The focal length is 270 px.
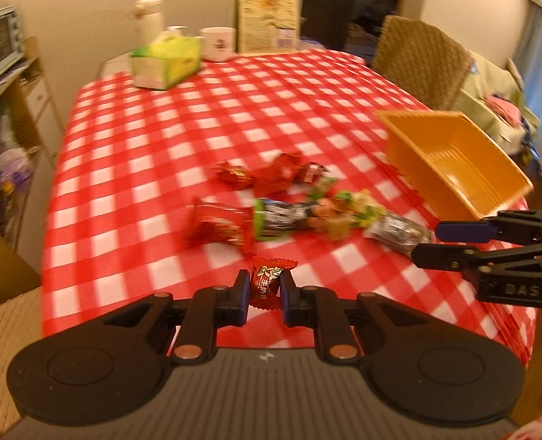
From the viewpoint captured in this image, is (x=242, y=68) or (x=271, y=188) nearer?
(x=271, y=188)

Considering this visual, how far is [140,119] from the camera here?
38.1 cm

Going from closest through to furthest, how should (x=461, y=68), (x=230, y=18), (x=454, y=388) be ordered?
(x=454, y=388)
(x=461, y=68)
(x=230, y=18)

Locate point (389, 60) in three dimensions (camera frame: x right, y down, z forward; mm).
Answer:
(526, -698, 930)

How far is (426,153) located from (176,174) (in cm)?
40.5

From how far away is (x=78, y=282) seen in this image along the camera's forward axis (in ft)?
0.664

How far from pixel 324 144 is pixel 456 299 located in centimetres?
27.6

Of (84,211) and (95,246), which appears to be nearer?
(95,246)

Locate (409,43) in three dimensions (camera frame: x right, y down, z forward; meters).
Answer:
(0.589, -0.737, 0.823)

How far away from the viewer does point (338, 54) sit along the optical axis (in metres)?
0.714

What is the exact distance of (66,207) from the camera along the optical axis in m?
0.255

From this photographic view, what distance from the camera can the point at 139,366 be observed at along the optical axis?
5.1 centimetres

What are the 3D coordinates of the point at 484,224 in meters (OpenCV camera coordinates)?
(0.176, 0.006, 0.167)

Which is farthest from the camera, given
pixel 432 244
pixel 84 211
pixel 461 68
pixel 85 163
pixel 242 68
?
pixel 461 68

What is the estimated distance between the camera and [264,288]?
0.437 feet

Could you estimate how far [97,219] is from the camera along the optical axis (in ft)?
0.829

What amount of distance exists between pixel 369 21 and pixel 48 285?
450.9 cm

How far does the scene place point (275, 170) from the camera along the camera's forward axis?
0.287 m

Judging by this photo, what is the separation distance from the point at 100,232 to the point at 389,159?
39.6 cm

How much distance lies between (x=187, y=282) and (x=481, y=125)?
2.180 meters

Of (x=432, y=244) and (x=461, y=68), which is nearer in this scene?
(x=432, y=244)

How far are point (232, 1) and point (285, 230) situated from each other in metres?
1.330

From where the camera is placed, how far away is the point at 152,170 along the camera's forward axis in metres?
0.306
